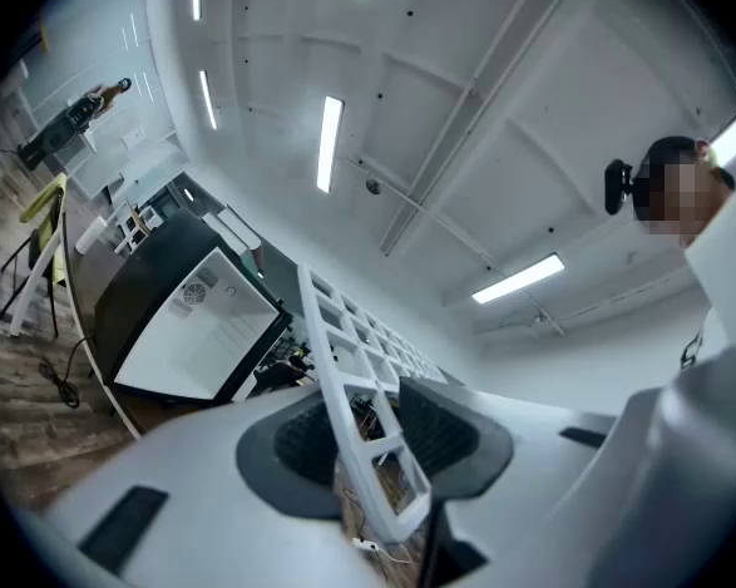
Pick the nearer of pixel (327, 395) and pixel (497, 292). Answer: Pixel (327, 395).
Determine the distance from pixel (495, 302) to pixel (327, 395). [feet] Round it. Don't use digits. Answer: Eleven feet.
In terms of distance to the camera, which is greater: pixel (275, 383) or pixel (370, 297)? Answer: Pixel (370, 297).
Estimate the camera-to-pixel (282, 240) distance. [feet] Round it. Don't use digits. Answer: Eleven feet.
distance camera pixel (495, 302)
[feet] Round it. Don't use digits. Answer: Nine feet.
